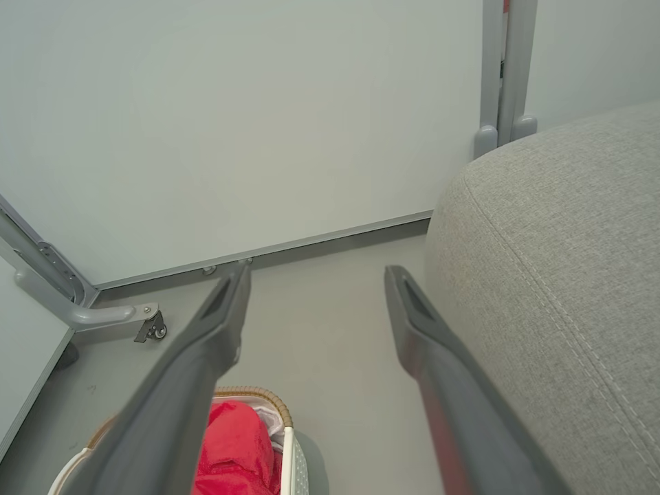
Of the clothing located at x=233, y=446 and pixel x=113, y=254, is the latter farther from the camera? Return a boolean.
true
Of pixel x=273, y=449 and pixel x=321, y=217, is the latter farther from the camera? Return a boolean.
true
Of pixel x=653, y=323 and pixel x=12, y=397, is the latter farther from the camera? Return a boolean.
true
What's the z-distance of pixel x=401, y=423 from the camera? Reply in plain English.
The distance from the camera to pixel x=401, y=423 comes out to 19.8 in.
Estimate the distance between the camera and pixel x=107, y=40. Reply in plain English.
From where the picture was taken, pixel x=107, y=40 is about 19.1 in away.
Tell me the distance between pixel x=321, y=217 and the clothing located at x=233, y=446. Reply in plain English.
The estimated distance from the clothing located at x=233, y=446 to pixel x=321, y=217 is 18.5 in.
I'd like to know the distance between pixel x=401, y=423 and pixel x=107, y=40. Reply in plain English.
distance from pixel x=401, y=423 to pixel x=107, y=40 is roughly 28.9 in
